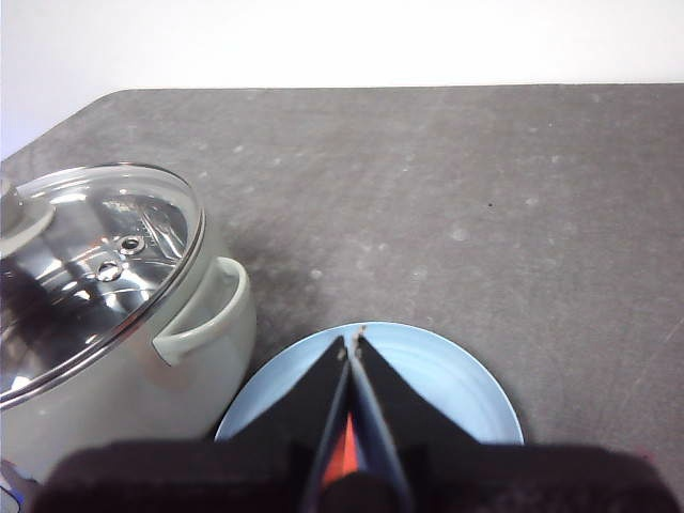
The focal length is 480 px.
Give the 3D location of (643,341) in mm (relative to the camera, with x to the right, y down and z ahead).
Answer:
(214, 63, 353)

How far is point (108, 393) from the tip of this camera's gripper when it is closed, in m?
0.190

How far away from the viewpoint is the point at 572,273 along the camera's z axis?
41.3 centimetres

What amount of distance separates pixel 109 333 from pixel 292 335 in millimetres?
179

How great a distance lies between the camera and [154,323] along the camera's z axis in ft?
0.897

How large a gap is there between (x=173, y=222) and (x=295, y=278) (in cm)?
13.0

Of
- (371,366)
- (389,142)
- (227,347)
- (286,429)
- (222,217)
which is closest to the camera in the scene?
(286,429)

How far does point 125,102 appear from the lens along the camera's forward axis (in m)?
0.918

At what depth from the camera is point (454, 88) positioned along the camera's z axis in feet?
2.351

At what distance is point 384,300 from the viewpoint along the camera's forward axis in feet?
1.402

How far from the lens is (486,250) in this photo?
1.480 feet

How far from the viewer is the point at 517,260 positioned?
0.435 metres

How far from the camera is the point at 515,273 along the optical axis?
1.392 ft

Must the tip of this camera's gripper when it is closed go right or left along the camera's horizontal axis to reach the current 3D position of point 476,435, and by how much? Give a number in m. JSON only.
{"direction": "right", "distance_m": 0.083}

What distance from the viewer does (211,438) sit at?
34.1cm

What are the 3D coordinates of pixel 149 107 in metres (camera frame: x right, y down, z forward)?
(-0.364, -0.268, 0.876)

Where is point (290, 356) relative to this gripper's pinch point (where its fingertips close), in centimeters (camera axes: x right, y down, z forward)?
(-4.7, 5.3, 23.8)

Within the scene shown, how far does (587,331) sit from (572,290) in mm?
43

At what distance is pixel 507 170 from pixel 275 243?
26.9 cm

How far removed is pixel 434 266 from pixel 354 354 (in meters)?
0.342

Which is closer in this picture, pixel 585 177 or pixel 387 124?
pixel 585 177

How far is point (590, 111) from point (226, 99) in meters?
0.573

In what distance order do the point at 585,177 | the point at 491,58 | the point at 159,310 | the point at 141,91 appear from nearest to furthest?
the point at 159,310, the point at 585,177, the point at 491,58, the point at 141,91

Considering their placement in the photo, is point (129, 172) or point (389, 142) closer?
point (129, 172)

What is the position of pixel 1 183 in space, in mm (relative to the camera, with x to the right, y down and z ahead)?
(-205, -42, 284)

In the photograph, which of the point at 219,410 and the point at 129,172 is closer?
the point at 219,410

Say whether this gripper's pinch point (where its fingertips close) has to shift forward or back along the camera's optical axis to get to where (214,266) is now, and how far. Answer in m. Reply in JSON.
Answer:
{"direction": "forward", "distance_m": 0.182}
